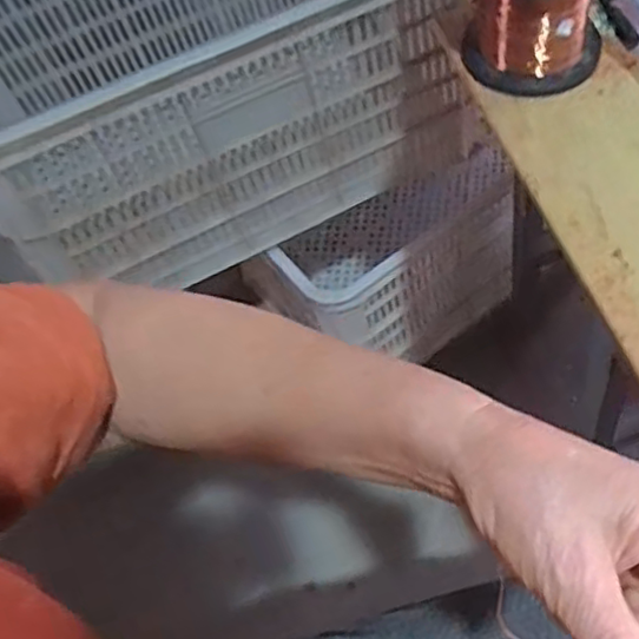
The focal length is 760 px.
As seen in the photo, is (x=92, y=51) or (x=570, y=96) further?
(x=92, y=51)

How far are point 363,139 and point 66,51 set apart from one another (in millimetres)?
436

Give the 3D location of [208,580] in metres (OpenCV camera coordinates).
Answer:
(-0.158, 0.383, 1.134)

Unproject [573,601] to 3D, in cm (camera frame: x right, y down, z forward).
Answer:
(8.5, 9.5, 24.1)

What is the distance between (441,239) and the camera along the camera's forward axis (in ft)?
3.42

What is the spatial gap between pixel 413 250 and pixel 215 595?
57.7cm

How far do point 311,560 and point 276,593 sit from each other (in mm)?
67

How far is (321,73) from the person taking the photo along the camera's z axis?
84.0 centimetres

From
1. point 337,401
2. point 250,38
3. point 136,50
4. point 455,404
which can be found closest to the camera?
point 455,404

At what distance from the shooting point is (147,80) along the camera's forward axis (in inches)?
30.29

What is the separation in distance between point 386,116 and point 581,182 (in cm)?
51.4

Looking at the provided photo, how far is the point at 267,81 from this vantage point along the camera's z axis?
0.82m

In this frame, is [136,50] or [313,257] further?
[313,257]

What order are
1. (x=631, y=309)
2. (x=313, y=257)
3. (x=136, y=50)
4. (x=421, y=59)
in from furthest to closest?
(x=313, y=257) → (x=136, y=50) → (x=421, y=59) → (x=631, y=309)

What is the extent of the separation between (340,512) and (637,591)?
89.4cm

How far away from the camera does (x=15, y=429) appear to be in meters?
0.34

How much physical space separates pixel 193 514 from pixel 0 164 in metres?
0.61

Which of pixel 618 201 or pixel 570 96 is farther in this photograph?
pixel 570 96

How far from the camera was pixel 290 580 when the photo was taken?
1119 millimetres

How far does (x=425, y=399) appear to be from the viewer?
0.29m

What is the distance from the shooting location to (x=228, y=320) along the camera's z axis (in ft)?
1.18

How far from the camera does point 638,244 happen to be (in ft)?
1.42

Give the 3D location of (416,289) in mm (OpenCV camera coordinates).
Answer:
(141, -42, 1081)
